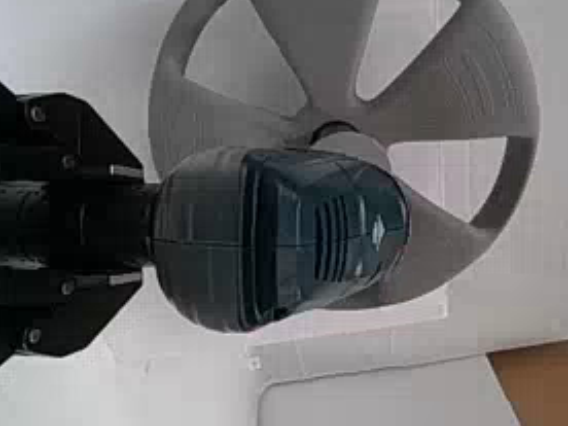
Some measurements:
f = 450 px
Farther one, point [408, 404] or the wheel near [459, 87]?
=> Looks like point [408, 404].
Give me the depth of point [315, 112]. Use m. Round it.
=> That's 0.34 meters.
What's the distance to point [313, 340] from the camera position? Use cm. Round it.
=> 122 centimeters, roughly.
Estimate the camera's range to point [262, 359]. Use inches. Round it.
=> I'd say 49 inches.
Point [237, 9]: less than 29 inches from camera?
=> Yes.
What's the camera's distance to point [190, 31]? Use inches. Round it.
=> Estimated at 13 inches.
